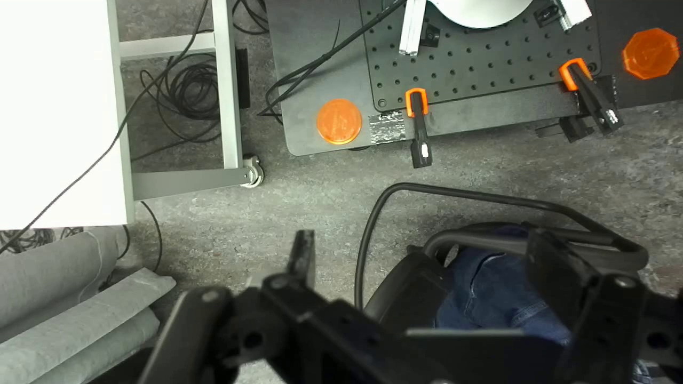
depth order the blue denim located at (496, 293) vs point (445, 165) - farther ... point (445, 165)
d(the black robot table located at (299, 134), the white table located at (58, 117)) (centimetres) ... 39.5
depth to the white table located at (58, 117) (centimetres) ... 63.9
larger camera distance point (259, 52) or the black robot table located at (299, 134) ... point (259, 52)
